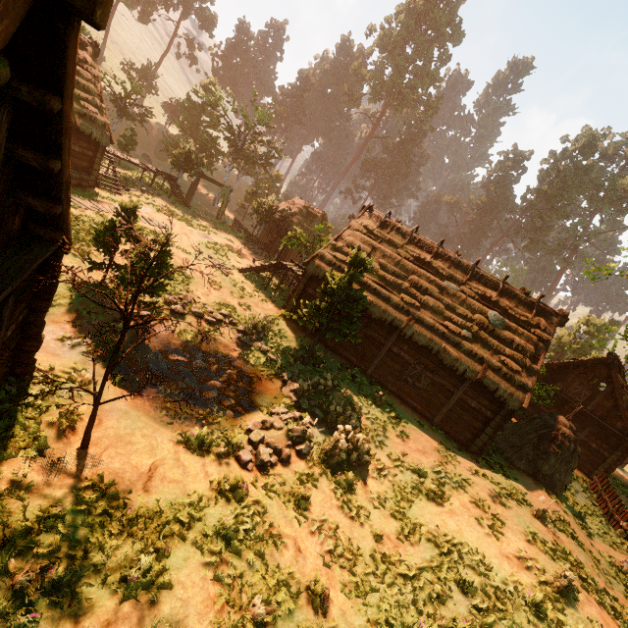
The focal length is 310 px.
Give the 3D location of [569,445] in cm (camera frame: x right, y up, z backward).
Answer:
(1154, -596, -1417)

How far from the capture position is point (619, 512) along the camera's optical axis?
16.0 metres

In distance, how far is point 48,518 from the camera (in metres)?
5.57

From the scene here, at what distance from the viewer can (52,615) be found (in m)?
4.59

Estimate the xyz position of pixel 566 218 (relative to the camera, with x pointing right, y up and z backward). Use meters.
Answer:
(47.70, 18.06, -59.28)

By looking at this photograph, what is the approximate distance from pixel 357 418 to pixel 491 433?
660 centimetres

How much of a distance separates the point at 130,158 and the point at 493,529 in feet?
104

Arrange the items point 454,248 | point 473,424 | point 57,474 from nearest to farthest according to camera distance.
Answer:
point 57,474 < point 473,424 < point 454,248

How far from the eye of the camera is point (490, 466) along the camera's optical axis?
1373cm

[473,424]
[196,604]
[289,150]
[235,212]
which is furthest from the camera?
[289,150]

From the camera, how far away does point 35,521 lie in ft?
17.6

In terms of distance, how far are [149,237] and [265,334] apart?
9.06m

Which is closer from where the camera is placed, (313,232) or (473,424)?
(473,424)

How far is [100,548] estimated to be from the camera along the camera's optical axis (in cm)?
562

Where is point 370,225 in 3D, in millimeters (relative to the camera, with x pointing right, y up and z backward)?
(3422, 5387, -19047)

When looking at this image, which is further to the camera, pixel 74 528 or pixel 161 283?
pixel 161 283

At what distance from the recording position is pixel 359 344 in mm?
16922

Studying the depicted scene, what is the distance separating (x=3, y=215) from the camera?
190 inches

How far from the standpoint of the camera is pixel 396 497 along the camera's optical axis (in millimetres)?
10328

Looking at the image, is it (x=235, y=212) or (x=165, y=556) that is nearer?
(x=165, y=556)

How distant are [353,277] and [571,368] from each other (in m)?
21.3

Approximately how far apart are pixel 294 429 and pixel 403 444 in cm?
514

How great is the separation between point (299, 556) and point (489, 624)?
4290 mm
